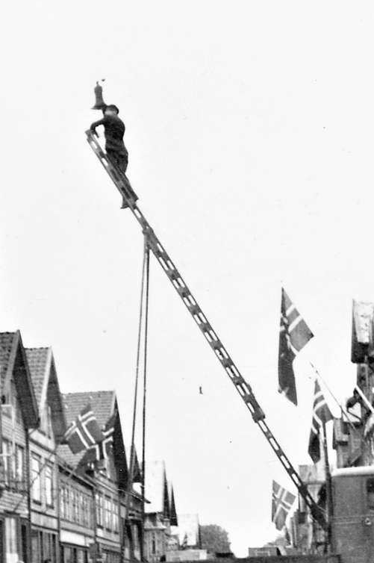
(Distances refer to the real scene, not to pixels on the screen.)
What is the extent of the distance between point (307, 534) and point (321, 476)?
28.2 feet

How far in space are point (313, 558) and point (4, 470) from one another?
70.6ft

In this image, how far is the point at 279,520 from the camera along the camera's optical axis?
142ft

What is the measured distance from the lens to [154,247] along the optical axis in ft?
68.3

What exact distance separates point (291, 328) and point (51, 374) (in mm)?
26476

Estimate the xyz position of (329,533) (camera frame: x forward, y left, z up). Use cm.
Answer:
(1906, -218, -385)

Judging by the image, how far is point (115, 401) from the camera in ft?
176

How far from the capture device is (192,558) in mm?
19774

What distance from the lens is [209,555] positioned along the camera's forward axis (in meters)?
19.8

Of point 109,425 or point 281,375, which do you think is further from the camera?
point 109,425

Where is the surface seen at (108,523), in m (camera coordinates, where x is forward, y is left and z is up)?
(70.68, 4.43, -13.64)

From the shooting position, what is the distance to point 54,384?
165 feet

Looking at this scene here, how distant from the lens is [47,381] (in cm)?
4719

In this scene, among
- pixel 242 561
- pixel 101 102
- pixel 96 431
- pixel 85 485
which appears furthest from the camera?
pixel 85 485

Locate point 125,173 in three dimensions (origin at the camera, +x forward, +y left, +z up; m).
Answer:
(19.44, 0.94, 1.66)

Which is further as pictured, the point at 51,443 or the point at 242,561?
the point at 51,443

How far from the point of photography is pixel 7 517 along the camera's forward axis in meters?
41.3

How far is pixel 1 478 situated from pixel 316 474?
30.1m

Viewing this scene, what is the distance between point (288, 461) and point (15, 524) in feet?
73.9

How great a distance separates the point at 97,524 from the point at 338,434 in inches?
578

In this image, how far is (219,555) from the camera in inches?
755

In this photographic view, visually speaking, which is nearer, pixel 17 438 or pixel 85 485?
pixel 17 438

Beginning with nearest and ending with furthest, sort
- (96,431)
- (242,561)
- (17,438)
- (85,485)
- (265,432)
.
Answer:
(242,561), (265,432), (96,431), (17,438), (85,485)
